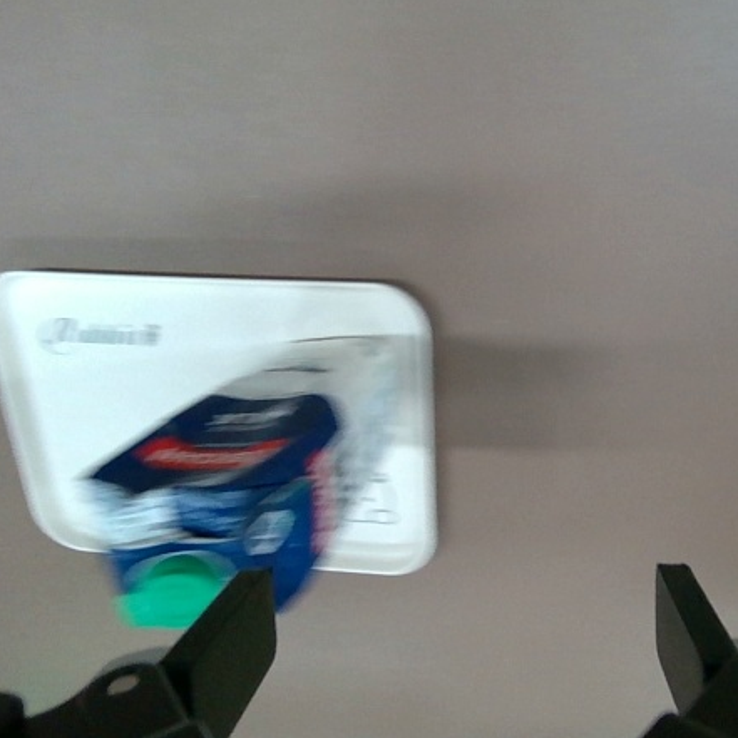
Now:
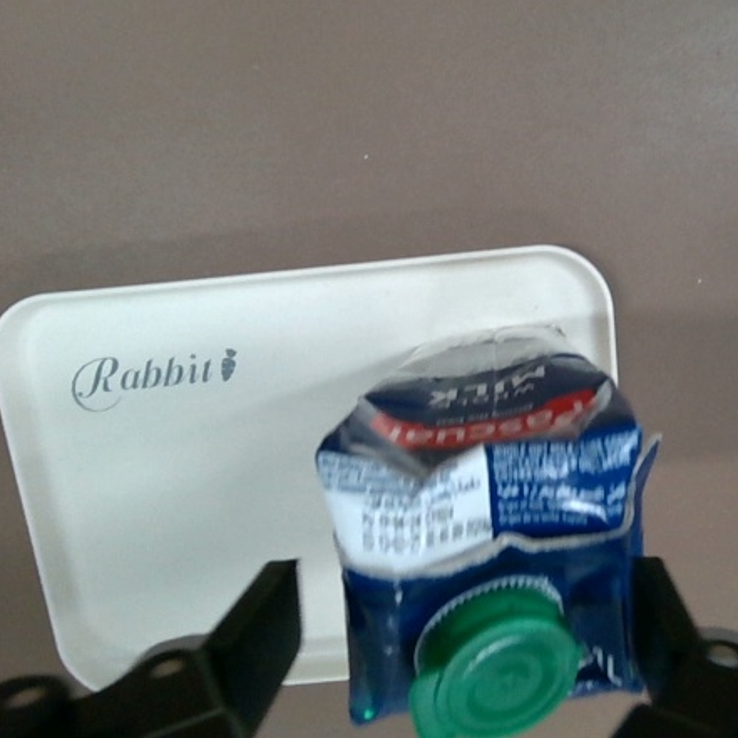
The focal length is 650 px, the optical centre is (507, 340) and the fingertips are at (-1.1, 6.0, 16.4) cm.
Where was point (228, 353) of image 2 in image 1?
[153, 328]
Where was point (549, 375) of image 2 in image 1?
[293, 415]
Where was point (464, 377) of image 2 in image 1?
[248, 401]
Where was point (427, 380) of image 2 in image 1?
[224, 400]
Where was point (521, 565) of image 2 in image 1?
[184, 545]
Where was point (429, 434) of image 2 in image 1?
[191, 455]
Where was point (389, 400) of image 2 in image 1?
[188, 418]
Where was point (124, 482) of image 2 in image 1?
[81, 405]
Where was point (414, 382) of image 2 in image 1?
[215, 400]
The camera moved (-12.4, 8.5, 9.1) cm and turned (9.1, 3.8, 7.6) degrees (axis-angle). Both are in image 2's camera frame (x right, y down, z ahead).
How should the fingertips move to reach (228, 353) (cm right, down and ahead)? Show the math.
Match in image 1: (153, 328)
Lens distortion: small
Corrected for the turn = (153, 328) rotated by (-9.1, -3.8, -7.6) degrees = (97, 486)
Disparity in y = 486 - 353 = 133 px
Pixels from centre = 486 - 340 = 146 px
Depth = (focal length · move down - pixels from centre · move ahead) / disparity = (650 · 8.5 - 146 · 9.1) / 133 = (5525 - 1328.6) / 133 = 4196.4 / 133 = 31.6 cm
Right of the camera = (x - centre x) · depth / focal length = (228 - 507) · 31.6 / 650 = -13.6 cm
Down from the camera = (y - centre y) · depth / focal length = (353 - 340) · 31.6 / 650 = 0.6 cm
Offset = (right, down, depth) - fingertips = (-13.6, 0.6, 31.6) - (-1.1, 6.0, 16.4) = (-12.5, -5.4, 15.2) cm
Between the fingers? no
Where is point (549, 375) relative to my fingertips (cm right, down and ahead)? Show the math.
Match in image 1: (293, 415)
Lens distortion: small
Corrected for the turn = (293, 415) rotated by (-9.1, -3.8, -7.6) degrees = (255, 558)
Disparity in x = 255 - 549 = -294 px
Pixels from centre = 255 - 507 = -252 px
Depth = (focal length · move right - pixels from centre · move ahead) / disparity = (650 · (-12.4) - (-252) · 9.1) / (-294) = (-8060 - (-2293.2)) / (-294) = -5766.8 / (-294) = 19.6 cm
Right of the camera = (x - centre x) · depth / focal length = (549 - 507) · 19.6 / 650 = 1.3 cm
Down from the camera = (y - centre y) · depth / focal length = (375 - 340) · 19.6 / 650 = 1.1 cm
Offset = (right, down, depth) - fingertips = (1.3, 1.1, 19.6) - (-1.1, 6.0, 16.4) = (2.4, -4.9, 3.2) cm
Between the fingers? no
